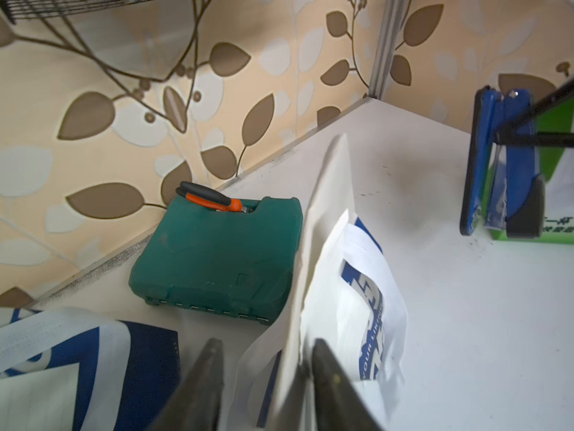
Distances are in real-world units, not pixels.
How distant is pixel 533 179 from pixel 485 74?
44.5 cm

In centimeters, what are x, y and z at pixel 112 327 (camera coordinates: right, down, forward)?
(-15.3, 9.2, 19.7)

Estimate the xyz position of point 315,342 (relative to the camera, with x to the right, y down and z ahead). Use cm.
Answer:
(1.0, 4.5, 9.2)

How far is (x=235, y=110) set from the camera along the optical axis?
0.478 metres

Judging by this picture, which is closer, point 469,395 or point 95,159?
point 469,395

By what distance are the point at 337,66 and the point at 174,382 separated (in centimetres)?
67.6

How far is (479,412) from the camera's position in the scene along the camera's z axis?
279 mm

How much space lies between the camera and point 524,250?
401 millimetres

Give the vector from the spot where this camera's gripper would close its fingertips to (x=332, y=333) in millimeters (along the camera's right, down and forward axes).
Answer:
(33, 12, 44)

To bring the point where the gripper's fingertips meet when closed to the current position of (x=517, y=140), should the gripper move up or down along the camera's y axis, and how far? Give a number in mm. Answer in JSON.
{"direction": "up", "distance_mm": 124}

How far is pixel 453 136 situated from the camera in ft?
1.949

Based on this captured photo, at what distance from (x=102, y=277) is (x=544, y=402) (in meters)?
0.615

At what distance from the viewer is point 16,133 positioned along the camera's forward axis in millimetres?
278

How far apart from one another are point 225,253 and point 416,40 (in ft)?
2.295

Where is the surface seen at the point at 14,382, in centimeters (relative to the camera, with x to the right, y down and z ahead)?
(-17.8, 10.2, 14.2)

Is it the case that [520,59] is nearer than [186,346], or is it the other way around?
[186,346]

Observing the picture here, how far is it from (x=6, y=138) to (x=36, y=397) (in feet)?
1.001

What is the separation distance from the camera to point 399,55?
0.692m

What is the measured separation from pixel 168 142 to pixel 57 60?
168mm

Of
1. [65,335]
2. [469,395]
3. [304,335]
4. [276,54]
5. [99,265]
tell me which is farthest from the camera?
[276,54]

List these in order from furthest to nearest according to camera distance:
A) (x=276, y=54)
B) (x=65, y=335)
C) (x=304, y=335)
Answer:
(x=276, y=54) > (x=65, y=335) > (x=304, y=335)

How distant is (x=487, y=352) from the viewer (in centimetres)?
31.5

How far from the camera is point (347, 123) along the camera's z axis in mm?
655

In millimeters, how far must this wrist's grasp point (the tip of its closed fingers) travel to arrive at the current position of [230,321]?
275

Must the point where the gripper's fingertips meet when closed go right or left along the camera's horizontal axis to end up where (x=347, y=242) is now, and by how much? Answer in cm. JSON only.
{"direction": "right", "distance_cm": 4.6}

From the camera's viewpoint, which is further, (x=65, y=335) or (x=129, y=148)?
(x=129, y=148)

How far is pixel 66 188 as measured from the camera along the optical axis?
34.3 centimetres
